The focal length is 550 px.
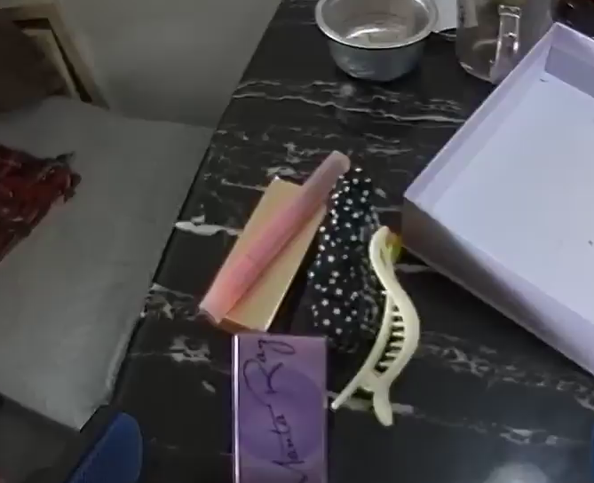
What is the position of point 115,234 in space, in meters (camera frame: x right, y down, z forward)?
(-0.258, -0.010, 0.748)

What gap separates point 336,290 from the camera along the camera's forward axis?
0.302 meters

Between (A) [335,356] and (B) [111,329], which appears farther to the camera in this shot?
(B) [111,329]

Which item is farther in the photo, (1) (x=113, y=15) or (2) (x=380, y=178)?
(1) (x=113, y=15)

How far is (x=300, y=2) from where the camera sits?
51.4cm

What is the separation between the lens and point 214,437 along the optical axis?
319 mm

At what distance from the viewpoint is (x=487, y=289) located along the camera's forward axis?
0.322 m

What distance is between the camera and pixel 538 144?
38.6cm

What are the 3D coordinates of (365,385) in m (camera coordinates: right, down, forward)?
(0.037, 0.081, 0.299)

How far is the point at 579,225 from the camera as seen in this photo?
0.348m

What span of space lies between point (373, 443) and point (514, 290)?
0.122 m

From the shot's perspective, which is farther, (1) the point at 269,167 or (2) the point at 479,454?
(1) the point at 269,167

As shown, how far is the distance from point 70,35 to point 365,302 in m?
0.779

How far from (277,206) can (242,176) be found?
7.4cm

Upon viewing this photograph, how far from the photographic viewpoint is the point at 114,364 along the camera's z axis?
2.152 ft

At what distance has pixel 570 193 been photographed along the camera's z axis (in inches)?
14.27

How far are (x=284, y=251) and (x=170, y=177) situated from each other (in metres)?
0.499

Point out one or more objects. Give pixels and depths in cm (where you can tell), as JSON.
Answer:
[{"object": "pink tube", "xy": [277, 233], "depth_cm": 32.7}, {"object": "glass mug", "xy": [502, 2]}, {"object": "purple card", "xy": [281, 410], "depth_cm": 28.7}, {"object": "metal bowl", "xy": [375, 20], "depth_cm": 46.1}]
